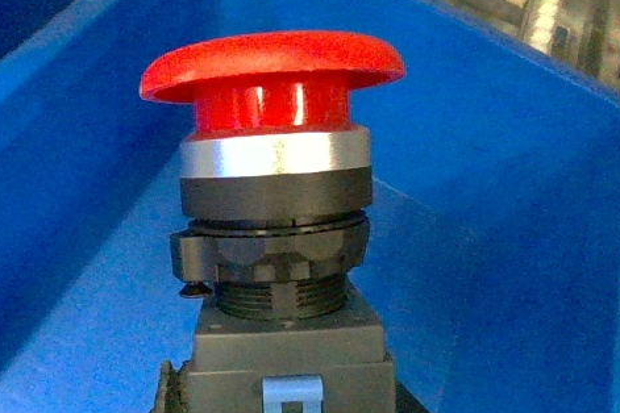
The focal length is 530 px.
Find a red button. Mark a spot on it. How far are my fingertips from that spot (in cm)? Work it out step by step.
Where the fingertips would meet: at (286, 380), depth ≈ 10.0 cm
Red button: at (287, 79), depth ≈ 6.9 cm
Ahead = object depth − fingertip depth = 6.9 − 10.0 = -3.1 cm
Right of the fingertips ≈ -0.2 cm
Down from the fingertips ≈ -4.7 cm
Distance = √(ahead² + right² + down²) = √((-3.1)² + (-0.2)² + (-4.7)²) = 5.6 cm
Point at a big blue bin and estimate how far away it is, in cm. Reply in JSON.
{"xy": [5, 315], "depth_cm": 33.8}
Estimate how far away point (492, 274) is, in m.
0.419
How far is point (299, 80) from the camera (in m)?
0.070
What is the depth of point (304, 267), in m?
0.072
